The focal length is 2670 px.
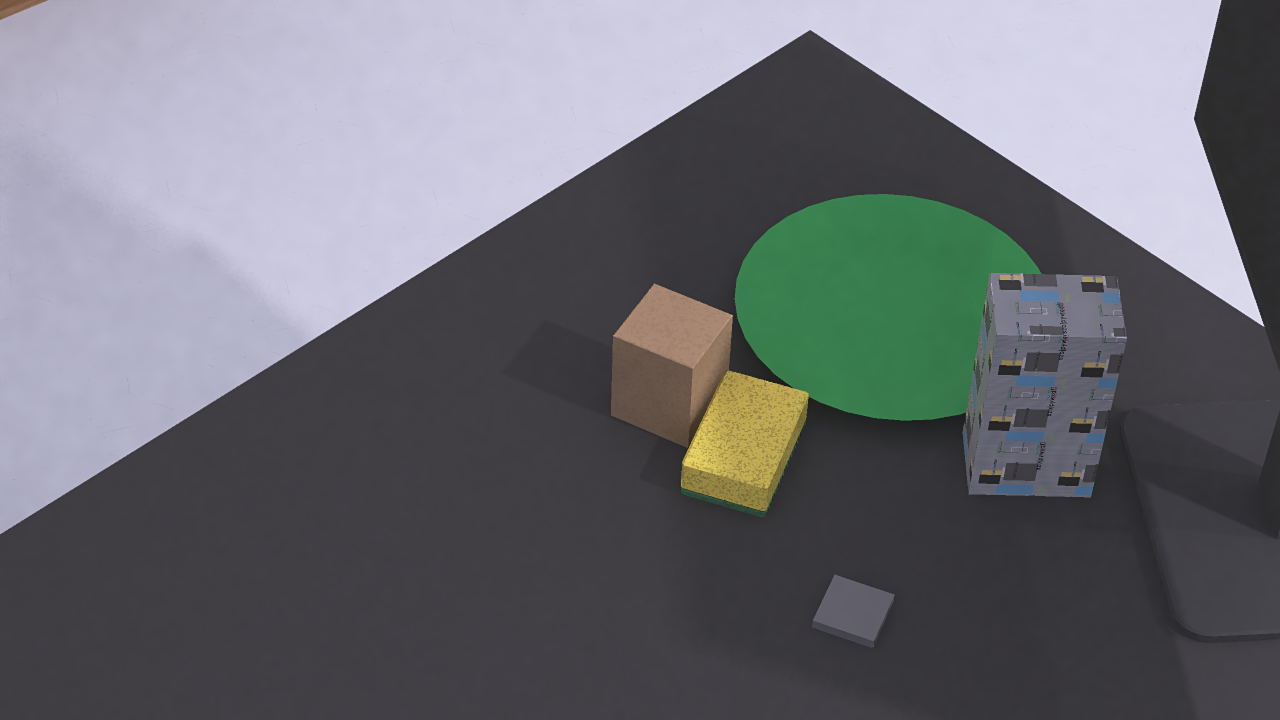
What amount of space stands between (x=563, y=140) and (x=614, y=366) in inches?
60.86

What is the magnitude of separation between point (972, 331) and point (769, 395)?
194 millimetres

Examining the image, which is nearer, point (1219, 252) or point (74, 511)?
point (74, 511)

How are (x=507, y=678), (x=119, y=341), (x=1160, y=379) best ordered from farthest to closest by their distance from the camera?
(x=119, y=341) > (x=1160, y=379) > (x=507, y=678)

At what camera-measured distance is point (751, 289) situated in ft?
6.831

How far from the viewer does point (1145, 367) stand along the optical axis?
81.13 inches

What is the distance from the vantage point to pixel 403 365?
2041 millimetres

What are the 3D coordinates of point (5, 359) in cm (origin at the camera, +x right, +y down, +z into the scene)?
(-75.7, -0.1, 319.1)

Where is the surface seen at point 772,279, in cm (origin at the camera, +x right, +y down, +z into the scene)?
(10.4, -6.3, 209.8)

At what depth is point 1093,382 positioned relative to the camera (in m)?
1.877

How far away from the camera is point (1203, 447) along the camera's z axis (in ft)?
6.533

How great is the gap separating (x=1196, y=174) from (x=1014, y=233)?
138.5 centimetres

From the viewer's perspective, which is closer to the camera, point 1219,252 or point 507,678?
point 507,678

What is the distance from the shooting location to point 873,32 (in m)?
3.656

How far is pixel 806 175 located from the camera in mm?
2202

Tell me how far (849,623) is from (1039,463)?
0.193m

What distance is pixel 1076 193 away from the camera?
3.442 meters
